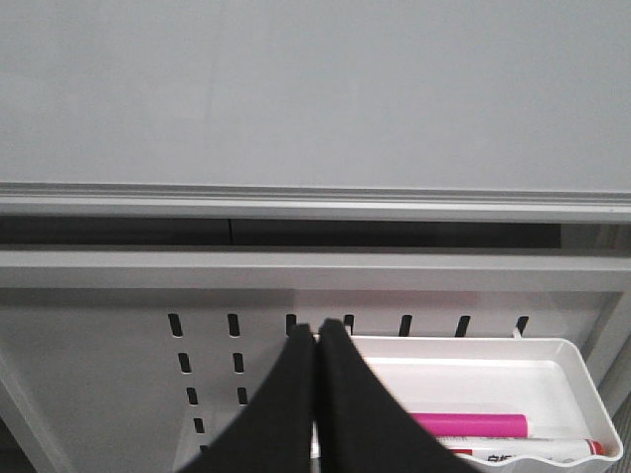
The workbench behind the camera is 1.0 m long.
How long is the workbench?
The workbench is 1.0 m long.
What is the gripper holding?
Nothing that can be seen
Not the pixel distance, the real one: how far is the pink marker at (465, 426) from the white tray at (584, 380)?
9.0cm
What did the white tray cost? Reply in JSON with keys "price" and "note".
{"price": null, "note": "The price can't be told from the photo."}
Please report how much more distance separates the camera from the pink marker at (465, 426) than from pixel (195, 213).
4.4cm
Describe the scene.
A dark, pointed gripper is silhouetted in front of a grey surface with rows of small dark slots. Behind it at the lower right is a white tray holding a bright pink cylinder and a white, marker-like object with red on it. Smooth grey panels with horizontal ledges fill the upper part of the view.
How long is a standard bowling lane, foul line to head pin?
60 feet (about 18.3 m)
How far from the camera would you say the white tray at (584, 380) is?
32.6cm
